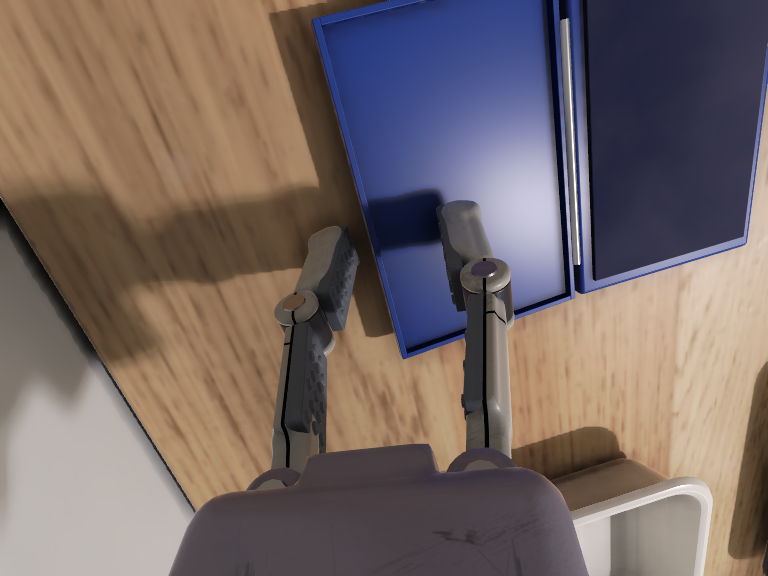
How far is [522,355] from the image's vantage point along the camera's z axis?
0.599 ft

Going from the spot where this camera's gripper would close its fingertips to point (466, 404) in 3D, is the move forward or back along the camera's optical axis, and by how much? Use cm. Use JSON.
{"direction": "back", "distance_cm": 5.4}

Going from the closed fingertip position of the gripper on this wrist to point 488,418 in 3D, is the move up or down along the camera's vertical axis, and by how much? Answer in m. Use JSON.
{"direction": "down", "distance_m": 0.031}

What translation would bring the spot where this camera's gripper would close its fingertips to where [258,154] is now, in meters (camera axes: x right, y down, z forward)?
(-0.043, -0.034, 0.005)

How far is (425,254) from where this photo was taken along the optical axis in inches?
5.74

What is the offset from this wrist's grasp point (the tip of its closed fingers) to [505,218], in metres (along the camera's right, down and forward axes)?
(0.039, -0.016, 0.019)

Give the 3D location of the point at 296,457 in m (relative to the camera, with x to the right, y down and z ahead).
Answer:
(-0.016, 0.032, 0.079)

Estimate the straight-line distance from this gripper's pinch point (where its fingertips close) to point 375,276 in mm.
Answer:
29

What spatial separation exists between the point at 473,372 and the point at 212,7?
0.121m

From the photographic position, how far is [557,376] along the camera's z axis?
190mm

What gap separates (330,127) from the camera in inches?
5.31

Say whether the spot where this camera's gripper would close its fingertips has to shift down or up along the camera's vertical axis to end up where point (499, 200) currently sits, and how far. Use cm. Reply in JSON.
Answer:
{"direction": "up", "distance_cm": 2.2}

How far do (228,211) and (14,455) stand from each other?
0.293ft

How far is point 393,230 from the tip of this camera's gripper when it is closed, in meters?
0.015

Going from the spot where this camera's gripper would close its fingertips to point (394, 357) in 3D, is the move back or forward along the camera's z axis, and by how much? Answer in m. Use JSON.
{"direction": "forward", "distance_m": 0.043}

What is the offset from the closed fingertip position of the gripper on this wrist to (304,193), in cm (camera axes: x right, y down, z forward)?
(-3.0, -2.4, 1.2)

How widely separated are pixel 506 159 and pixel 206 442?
159 millimetres

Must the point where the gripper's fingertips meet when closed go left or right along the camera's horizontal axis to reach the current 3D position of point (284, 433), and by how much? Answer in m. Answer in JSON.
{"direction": "left", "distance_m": 0.023}

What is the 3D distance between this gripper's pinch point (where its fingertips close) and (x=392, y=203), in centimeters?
2.0

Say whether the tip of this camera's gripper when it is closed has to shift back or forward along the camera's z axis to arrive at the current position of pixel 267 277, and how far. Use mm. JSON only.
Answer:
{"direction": "forward", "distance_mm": 21}
